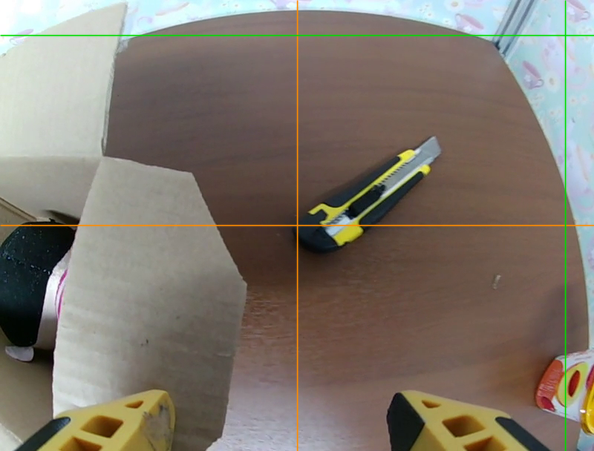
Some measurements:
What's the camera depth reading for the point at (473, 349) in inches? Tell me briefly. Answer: Looks like 9.1 in.
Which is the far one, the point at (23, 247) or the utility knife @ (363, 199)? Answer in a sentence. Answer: The utility knife @ (363, 199) is further.
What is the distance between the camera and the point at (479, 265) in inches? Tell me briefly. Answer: About 9.8 in from the camera.
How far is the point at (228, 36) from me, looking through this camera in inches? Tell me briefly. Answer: Roughly 13.2 in.
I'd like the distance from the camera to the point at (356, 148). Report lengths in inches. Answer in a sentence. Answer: The depth is 11.1 in.
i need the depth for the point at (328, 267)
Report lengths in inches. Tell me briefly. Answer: Close to 9.9 in.
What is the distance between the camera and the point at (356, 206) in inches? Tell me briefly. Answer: Estimated at 9.8 in.
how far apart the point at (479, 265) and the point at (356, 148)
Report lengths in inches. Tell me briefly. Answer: Estimated: 6.4 in.
